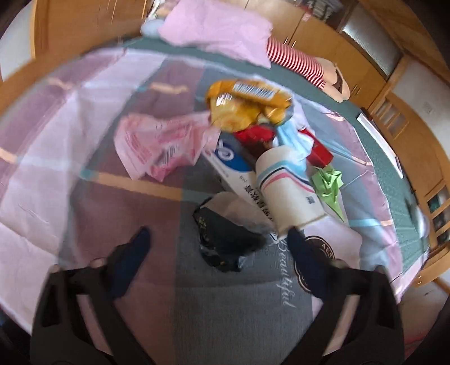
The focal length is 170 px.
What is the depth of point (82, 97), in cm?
21.5
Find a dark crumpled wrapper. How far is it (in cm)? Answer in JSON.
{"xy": [222, 241], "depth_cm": 13.0}
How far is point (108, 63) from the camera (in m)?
0.31
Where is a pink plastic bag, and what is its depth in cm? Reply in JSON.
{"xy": [157, 143], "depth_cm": 15.3}
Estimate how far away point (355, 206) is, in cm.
25.5
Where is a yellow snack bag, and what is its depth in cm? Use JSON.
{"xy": [247, 106], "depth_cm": 16.9}
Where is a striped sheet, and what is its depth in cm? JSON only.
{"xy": [70, 157], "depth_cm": 15.3}
